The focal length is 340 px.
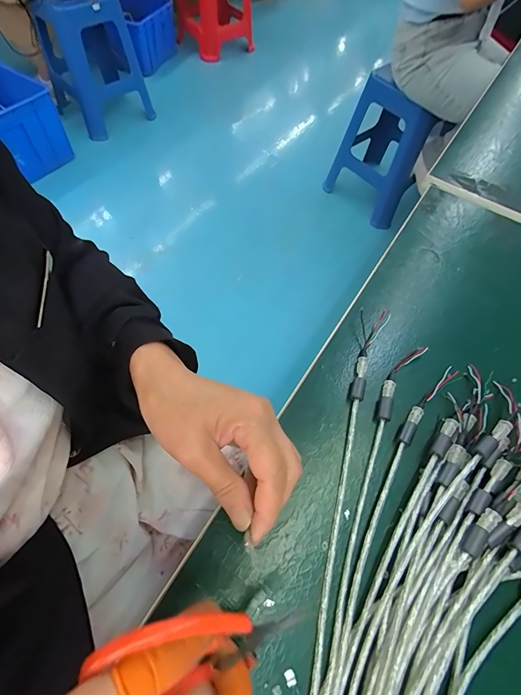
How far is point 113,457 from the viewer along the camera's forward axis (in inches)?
14.79

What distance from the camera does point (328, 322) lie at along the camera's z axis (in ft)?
6.543

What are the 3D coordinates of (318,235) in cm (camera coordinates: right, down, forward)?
(31.7, -61.5, 187.8)

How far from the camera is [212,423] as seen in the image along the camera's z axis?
214 millimetres

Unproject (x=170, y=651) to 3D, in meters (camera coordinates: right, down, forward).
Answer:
(-0.038, 0.128, 0.145)

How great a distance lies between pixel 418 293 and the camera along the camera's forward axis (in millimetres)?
368

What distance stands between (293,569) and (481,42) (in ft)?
5.380

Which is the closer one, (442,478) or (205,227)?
(442,478)

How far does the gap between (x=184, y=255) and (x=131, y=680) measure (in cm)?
234.9

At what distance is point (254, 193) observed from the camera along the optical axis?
208.0 cm

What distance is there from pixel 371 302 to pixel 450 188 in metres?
0.233

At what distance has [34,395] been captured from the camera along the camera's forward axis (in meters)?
0.225

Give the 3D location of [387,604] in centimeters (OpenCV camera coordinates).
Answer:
(8.4, 17.0, 22.7)

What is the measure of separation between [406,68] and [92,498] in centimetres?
153.0

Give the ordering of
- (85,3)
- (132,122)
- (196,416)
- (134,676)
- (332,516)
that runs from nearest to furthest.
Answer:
1. (134,676)
2. (196,416)
3. (332,516)
4. (85,3)
5. (132,122)

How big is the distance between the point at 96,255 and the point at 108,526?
0.942ft

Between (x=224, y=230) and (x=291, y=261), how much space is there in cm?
53.3

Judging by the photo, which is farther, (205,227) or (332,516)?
(205,227)

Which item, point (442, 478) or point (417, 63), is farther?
point (417, 63)

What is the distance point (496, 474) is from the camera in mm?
264

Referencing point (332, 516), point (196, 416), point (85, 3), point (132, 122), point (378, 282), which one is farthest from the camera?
point (132, 122)

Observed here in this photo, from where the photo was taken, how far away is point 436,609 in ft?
0.748

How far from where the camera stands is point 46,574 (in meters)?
0.305
